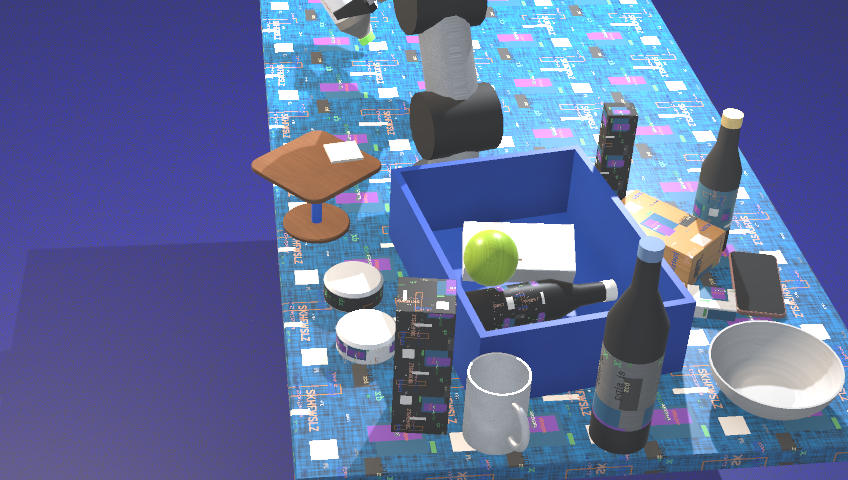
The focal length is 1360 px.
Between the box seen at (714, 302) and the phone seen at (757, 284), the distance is 0.10 m.
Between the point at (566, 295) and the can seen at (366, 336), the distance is 0.29 m.
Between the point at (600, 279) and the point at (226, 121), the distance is 1.78 m.
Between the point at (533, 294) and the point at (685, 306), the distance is 0.21 m.
